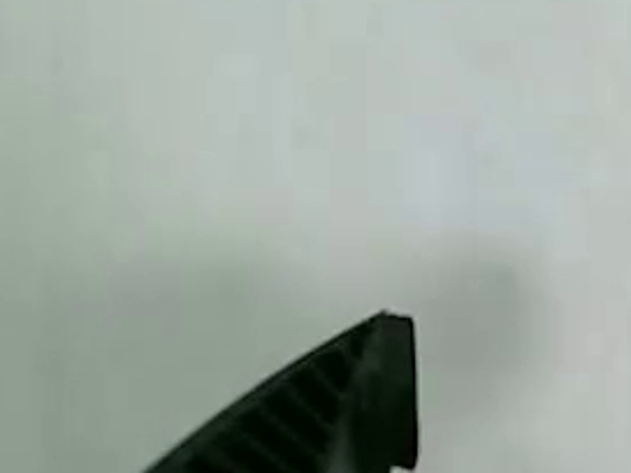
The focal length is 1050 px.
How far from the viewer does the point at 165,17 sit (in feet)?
0.59

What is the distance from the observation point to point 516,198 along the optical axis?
0.17 metres

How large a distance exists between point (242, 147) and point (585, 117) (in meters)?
0.06

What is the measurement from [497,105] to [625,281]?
0.115ft

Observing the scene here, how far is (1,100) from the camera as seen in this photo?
18.4 cm

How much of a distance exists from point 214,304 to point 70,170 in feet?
0.11

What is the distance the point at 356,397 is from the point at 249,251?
0.06m

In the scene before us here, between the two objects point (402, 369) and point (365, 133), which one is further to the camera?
point (365, 133)

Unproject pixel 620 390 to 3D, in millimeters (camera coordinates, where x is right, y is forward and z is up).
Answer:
(48, 163, -24)

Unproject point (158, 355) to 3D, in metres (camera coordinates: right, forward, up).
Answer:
(-0.025, 0.174, -0.019)

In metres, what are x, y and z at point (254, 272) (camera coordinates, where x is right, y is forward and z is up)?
(-0.010, 0.173, -0.006)

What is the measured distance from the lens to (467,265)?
6.55 inches

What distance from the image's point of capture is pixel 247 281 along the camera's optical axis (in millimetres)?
173

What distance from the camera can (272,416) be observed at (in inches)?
4.34

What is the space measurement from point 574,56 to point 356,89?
0.04 metres

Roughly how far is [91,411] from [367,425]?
0.236 feet

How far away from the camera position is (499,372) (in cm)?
16.4

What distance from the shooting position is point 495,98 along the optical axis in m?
0.17

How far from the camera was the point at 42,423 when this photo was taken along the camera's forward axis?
6.98 inches

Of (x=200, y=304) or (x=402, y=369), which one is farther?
(x=200, y=304)
